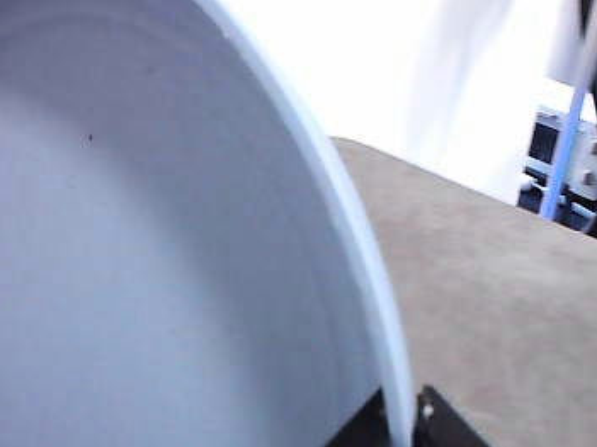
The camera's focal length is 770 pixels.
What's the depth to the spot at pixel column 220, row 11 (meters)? ~0.120 m.
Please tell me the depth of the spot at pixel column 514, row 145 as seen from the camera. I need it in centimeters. ~150.2 cm.
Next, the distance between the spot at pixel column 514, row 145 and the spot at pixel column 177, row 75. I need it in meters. ~1.428 m.
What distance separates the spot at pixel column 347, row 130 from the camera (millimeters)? ~1046 mm.
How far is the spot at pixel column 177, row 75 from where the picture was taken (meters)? ~0.152 m.
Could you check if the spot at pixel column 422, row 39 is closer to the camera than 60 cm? No.
